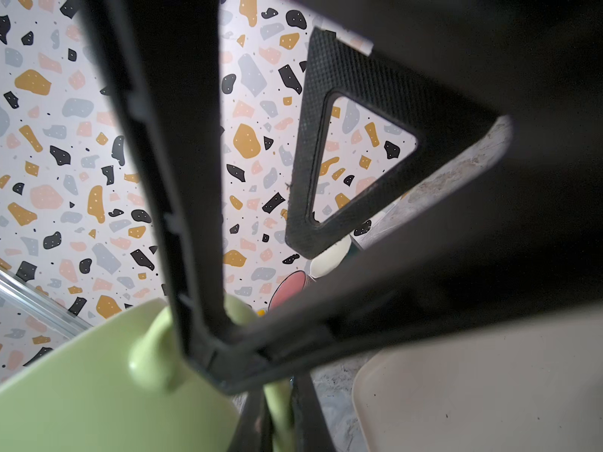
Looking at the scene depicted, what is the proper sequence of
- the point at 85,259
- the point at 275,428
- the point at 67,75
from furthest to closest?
the point at 85,259, the point at 67,75, the point at 275,428

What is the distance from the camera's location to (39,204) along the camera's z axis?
1.679 ft

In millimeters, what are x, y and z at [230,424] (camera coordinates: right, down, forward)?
(-25, 63, 82)

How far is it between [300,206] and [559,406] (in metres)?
0.253

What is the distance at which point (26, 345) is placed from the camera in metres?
0.483

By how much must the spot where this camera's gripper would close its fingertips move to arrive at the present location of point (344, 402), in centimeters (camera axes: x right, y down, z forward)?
(6.3, 16.6, 24.2)

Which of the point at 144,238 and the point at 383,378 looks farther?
the point at 144,238

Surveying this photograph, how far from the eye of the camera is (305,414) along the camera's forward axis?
6.6cm

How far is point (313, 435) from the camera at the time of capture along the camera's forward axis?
0.196ft

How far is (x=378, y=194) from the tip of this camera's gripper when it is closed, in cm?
7.6

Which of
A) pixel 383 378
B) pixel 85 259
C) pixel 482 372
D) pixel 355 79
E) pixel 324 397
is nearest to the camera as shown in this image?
pixel 355 79

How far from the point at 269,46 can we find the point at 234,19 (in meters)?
0.077

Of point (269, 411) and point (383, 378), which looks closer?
point (269, 411)

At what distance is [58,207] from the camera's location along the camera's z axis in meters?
0.519

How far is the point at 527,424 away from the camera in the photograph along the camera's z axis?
20.3 cm

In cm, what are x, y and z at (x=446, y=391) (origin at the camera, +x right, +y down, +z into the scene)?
(14.5, 15.6, 25.7)

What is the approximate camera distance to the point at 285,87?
54.1 cm

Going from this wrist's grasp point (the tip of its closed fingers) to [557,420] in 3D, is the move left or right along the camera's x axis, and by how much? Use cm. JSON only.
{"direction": "right", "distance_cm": 19.6}

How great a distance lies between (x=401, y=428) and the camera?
26.1 cm

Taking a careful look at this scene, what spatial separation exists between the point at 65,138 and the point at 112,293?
33.1cm

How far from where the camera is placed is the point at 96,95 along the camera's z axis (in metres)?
0.491

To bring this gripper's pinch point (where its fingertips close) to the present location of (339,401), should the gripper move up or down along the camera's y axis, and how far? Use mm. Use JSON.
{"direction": "down", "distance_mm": 170}

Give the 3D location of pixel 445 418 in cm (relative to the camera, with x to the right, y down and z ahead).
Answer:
(13.6, 17.1, 24.2)

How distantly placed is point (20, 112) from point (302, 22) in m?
0.580

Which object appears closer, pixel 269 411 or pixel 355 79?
pixel 269 411

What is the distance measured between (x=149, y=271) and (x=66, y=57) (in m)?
0.429

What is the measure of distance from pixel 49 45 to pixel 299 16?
47.8 cm
